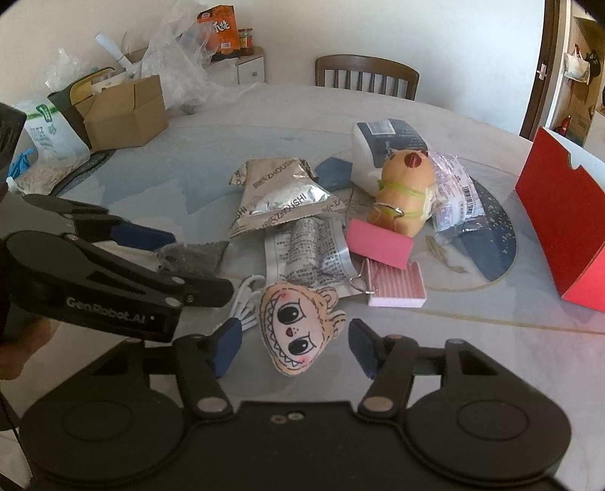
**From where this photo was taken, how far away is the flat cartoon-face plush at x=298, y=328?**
About 0.127 metres

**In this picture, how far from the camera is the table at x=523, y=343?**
About 0.162 metres

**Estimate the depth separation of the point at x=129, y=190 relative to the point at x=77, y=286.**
About 0.225 metres

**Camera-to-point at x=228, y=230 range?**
About 0.248 metres

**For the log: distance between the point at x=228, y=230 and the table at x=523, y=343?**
About 0.272 metres

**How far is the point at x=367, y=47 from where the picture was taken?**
About 0.944 metres

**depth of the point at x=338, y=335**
About 0.174 metres

